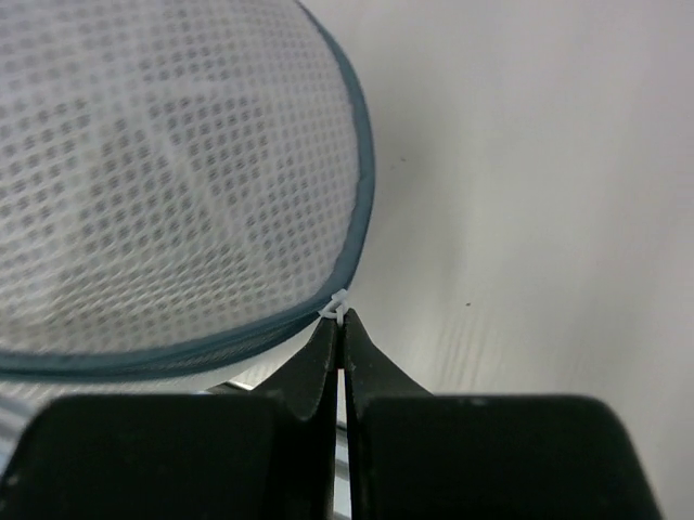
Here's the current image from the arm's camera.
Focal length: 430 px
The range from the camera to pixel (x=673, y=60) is 25.3 centimeters.
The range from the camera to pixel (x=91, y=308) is 11.3 centimeters.
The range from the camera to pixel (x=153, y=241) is 11.7 centimeters.
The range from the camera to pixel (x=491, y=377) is 25.1 centimeters.
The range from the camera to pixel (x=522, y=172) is 25.9 centimeters.
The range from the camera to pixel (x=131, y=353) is 11.8 centimeters.
